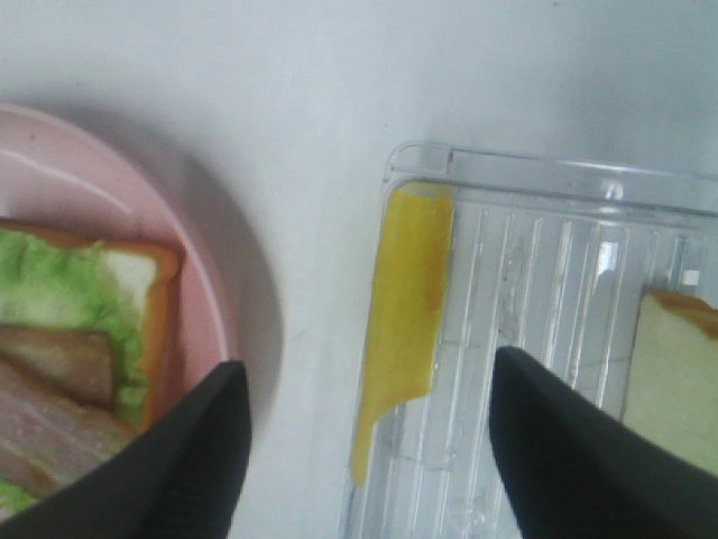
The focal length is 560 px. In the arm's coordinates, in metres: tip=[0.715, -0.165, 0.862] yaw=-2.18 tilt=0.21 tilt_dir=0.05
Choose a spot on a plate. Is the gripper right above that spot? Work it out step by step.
Plate: pixel (63, 180)
Spot straight below the gripper: (381, 305)
Gap right in the image ≈ -0.137 m
Gap up in the image ≈ 0.035 m
Image right, in the arm's axes = (cos(yaw), sin(yaw)) = (cos(-2.18), sin(-2.18)) = (-0.572, -0.820)
Image up, in the arm's axes = (-sin(yaw), cos(yaw)) = (0.820, -0.572)
Move = gap right × image right + gap up × image up = -0.137 × (-0.572, -0.820) + 0.035 × (0.820, -0.572) = (0.107, 0.092) m
Target = tip + move = (0.715, -0.165) + (0.107, 0.092) = (0.822, -0.073) m
Distance to move = √(0.107² + 0.092²) = 0.141 m
Lined up (within 0.02 m)? 0.141 ≥ 0.02, so no
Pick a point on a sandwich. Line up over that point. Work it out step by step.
Sandwich: pixel (83, 302)
Spot straight below the gripper: (381, 305)
Gap right in the image ≈ -0.115 m
Gap up in the image ≈ -0.010 m
Image right, in the arm's axes = (cos(yaw), sin(yaw)) = (cos(-2.18), sin(-2.18)) = (-0.572, -0.820)
Image up, in the arm's axes = (-sin(yaw), cos(yaw)) = (0.820, -0.572)
Move = gap right × image right + gap up × image up = -0.115 × (-0.572, -0.820) + (-0.010) × (0.820, -0.572) = (0.058, 0.100) m
Target = tip + move = (0.715, -0.165) + (0.058, 0.100) = (0.773, -0.065) m
Distance to move = √(0.058² + 0.100²) = 0.116 m
Lined up before the move (within 0.02 m)? 0.116 ≥ 0.02, so no
